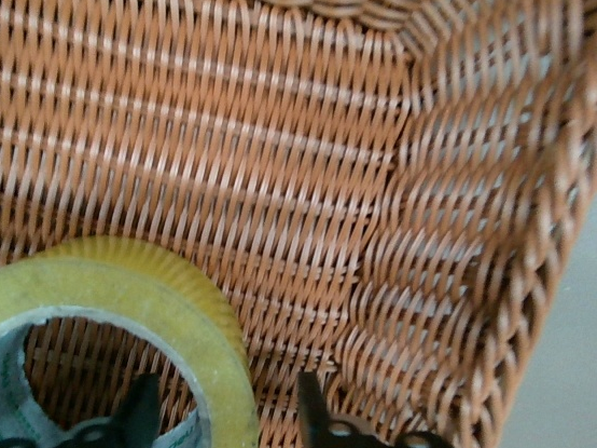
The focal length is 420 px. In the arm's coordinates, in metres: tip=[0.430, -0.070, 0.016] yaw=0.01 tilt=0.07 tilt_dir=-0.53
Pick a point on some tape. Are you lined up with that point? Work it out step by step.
Tape: pixel (80, 303)
Going straight down, the gripper lands at: (227, 393)
Gap right in the picture ≈ -0.044 m
Gap up in the picture ≈ 0.046 m
Picture right, in the arm's axes = (cos(yaw), sin(yaw)) = (cos(0.01), sin(0.01)) = (1.000, 0.010)
Picture up, in the arm's axes = (-sin(yaw), cos(yaw)) = (-0.010, 1.000)
Move = gap right × picture right + gap up × picture up = -0.044 × (1.000, 0.010) + 0.046 × (-0.010, 1.000) = (-0.044, 0.046) m
Target = tip + move = (0.430, -0.070) + (-0.044, 0.046) = (0.386, -0.024) m
Distance to move = √((-0.044)² + 0.046²) = 0.064 m
Lined up (within 0.02 m)? 0.064 ≥ 0.02, so no
